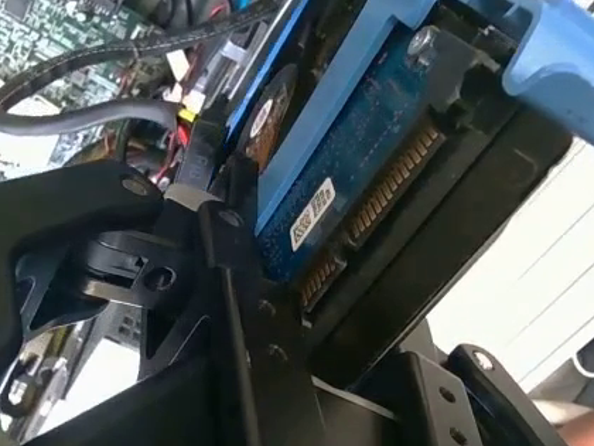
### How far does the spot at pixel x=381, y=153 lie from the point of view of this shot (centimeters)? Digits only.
10.5

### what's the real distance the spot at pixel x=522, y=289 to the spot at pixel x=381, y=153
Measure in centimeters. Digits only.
35.7

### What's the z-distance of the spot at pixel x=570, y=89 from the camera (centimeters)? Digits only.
8.3

